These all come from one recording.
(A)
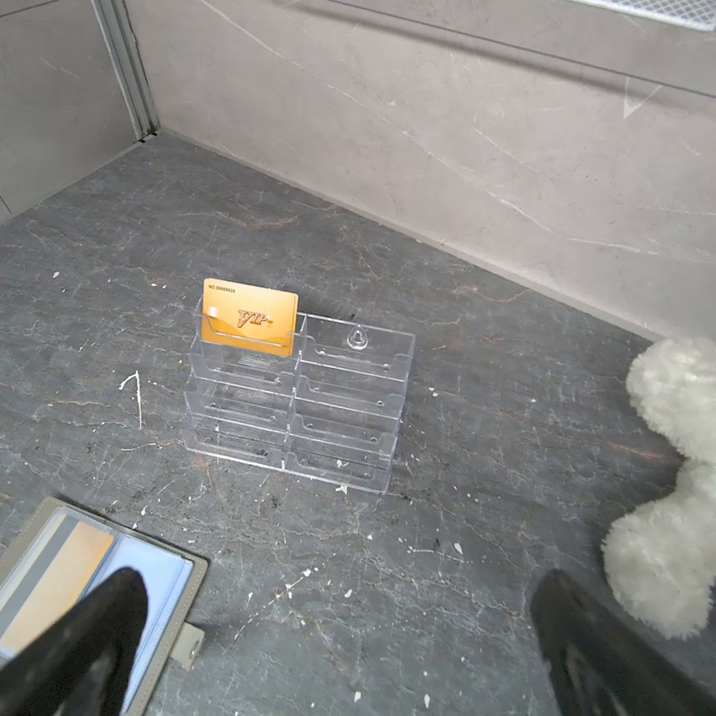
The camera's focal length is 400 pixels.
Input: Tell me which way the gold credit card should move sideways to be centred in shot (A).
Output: right
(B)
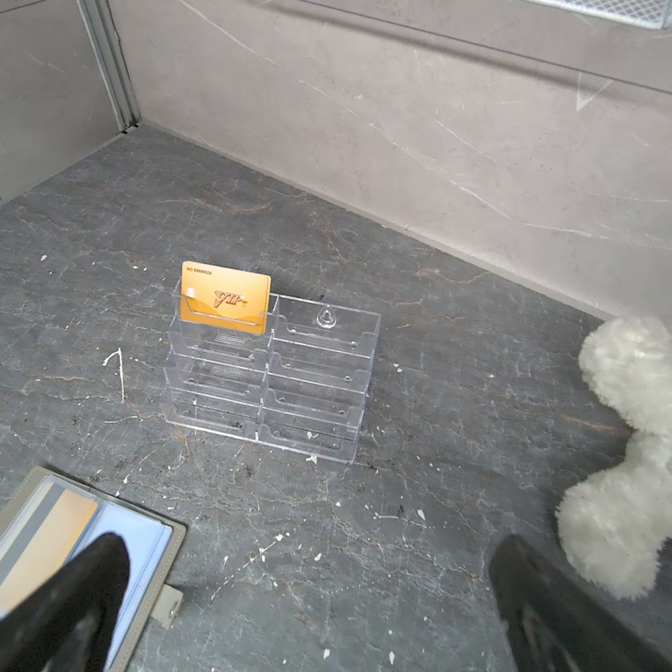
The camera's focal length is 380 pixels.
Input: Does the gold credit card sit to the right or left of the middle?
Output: left
